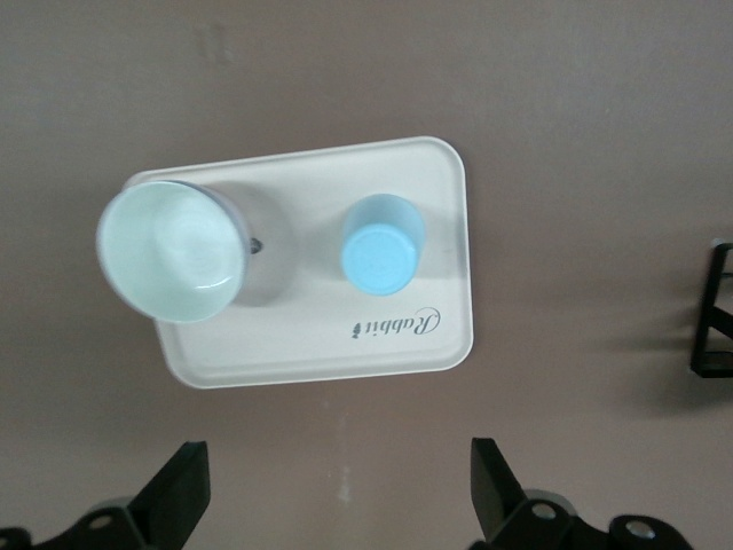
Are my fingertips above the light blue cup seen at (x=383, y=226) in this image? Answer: no
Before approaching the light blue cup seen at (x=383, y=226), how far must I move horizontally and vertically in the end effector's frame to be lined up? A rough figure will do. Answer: right 2 centimeters, then up 9 centimeters
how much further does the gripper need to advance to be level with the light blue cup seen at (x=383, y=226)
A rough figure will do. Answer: 16 centimeters
